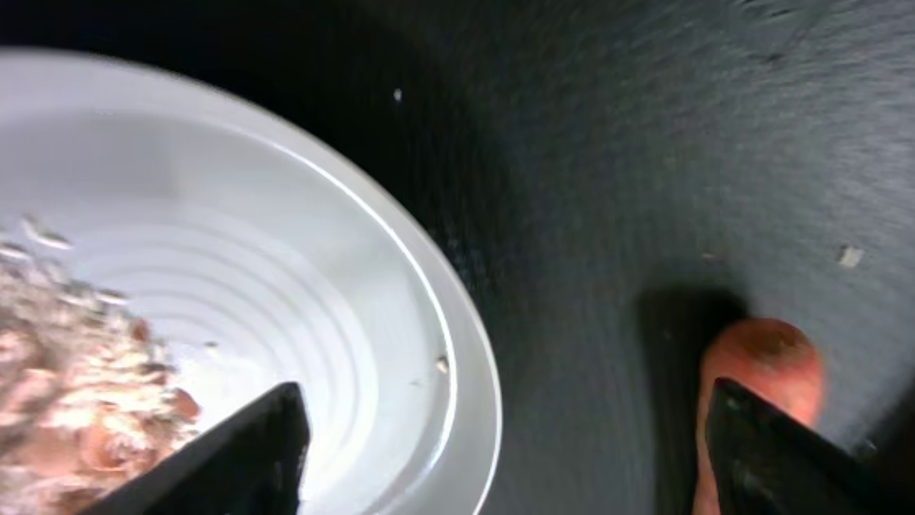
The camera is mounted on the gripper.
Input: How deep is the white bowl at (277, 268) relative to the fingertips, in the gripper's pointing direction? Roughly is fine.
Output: About 0.05 m
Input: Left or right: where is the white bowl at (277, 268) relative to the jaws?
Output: Left
